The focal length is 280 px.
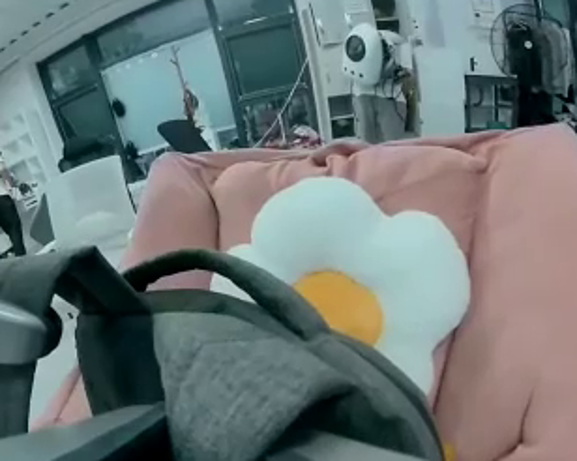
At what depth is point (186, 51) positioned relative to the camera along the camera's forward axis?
317.4 centimetres

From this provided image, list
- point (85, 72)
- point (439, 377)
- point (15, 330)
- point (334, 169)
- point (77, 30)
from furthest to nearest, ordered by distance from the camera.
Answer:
point (85, 72), point (77, 30), point (334, 169), point (439, 377), point (15, 330)

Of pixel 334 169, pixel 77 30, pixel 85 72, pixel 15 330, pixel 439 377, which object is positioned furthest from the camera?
pixel 85 72

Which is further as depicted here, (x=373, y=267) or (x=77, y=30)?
(x=77, y=30)

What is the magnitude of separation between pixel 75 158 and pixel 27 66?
99.59 inches

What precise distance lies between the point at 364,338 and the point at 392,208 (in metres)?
0.150

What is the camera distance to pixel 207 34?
3.125 meters

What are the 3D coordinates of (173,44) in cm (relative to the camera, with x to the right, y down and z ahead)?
(-127.2, -241.8, 311.1)

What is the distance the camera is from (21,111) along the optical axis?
2.612 meters

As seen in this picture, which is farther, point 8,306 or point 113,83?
point 113,83

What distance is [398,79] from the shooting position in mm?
2162

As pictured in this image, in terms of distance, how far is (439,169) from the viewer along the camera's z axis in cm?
35.4

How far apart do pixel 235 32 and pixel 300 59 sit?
33.20 inches

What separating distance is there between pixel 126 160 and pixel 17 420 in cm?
425.1

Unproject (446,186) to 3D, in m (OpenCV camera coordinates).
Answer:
(0.190, -0.054, 0.345)

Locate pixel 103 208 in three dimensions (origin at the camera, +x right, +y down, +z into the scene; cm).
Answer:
(-90.0, -13.2, 121.2)

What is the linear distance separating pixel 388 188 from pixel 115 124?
13.761 ft

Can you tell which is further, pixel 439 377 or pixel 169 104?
pixel 169 104

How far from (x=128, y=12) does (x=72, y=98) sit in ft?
4.869

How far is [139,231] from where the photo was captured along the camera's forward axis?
1.405 ft

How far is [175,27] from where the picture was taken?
3033 mm

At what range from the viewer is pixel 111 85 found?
3.191 meters

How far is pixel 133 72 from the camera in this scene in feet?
10.427
